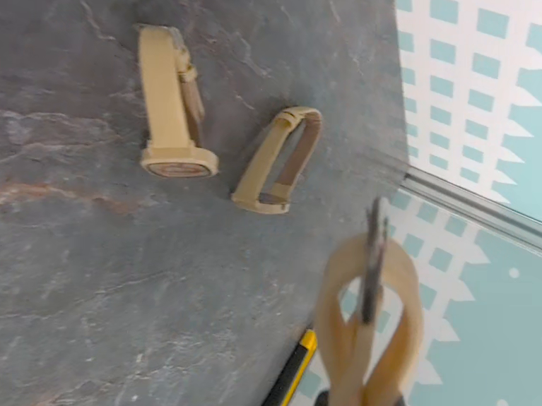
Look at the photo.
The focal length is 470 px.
[INFO] the point at column 393, row 153 depth estimate: 61.6 centimeters.
[INFO] the point at column 272, row 186 depth estimate: 34.9 centimeters.
[INFO] closer: the point at column 449, row 174 or the point at column 226, row 336: The point at column 226, row 336.
